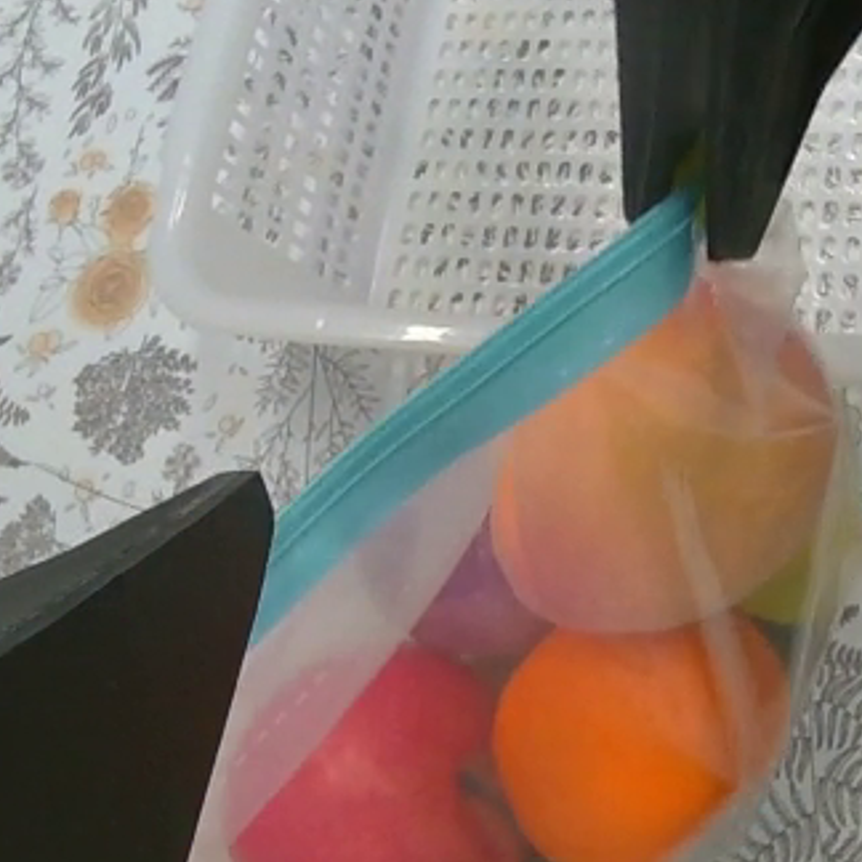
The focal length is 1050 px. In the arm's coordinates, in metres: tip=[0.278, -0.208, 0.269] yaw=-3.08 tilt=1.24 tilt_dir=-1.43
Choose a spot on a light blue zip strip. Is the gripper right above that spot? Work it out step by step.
Light blue zip strip: pixel (631, 286)
Where the gripper would land: (725, 662)
Offset right in the picture ≈ 0.011 m, after correcting for the viewing angle (in raw pixels, the point is left of the landing spot)
Offset up in the picture ≈ 0.030 m
Picture right, in the arm's axes = (cos(yaw), sin(yaw)) = (cos(-3.08), sin(-3.08)) = (-0.998, -0.062)
Picture up, in the arm's axes = (-sin(yaw), cos(yaw)) = (0.062, -0.998)
Move = offset right × picture right + offset up × picture up = 0.011 × (-0.998, -0.062) + 0.030 × (0.062, -0.998) = (-0.009, -0.031) m
Goal = tip + move = (0.278, -0.208) + (-0.009, -0.031) = (0.269, -0.239) m
Length of the move = √((-0.009)² + (-0.031)²) = 0.032 m
Lined up (within 0.02 m)? 0.032 ≥ 0.02, so no
